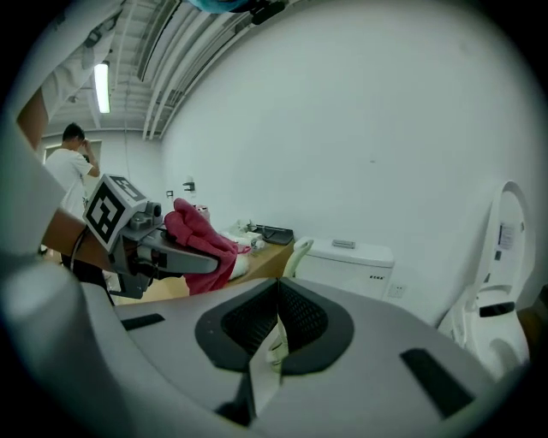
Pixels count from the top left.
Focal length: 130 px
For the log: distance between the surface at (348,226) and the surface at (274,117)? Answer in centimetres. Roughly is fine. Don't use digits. seventy-eight centimetres
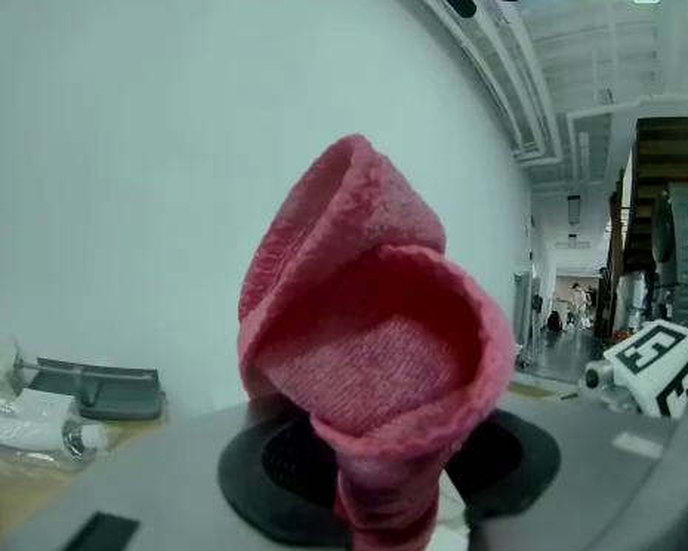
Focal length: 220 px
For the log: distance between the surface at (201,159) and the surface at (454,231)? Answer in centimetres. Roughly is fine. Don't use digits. one hundred sixteen centimetres
